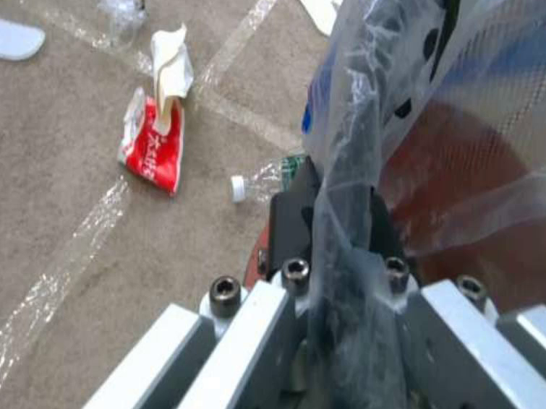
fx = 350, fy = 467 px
The actual distance between the spot at pixel x=210, y=183 and the spot at pixel x=56, y=289 is close to 25.0 cm.
The real-world distance between the spot at pixel x=1, y=82 and the spot at pixel x=71, y=80 is approximately 10.9 cm.
Measured in 3D, the distance from the spot at pixel x=417, y=1 to the spot at pixel x=89, y=108 is 65.9 cm.
Judging by eye, the spot at pixel x=71, y=80 is 66.9 cm from the camera.
The distance between the lens and the spot at pixel x=246, y=233 is 57.6 cm.
Of the spot at pixel x=210, y=183 and the spot at pixel x=56, y=289, the lower depth value goes to the spot at pixel x=56, y=289.
Looking through the camera, the spot at pixel x=417, y=1 is about 11.0 cm away.
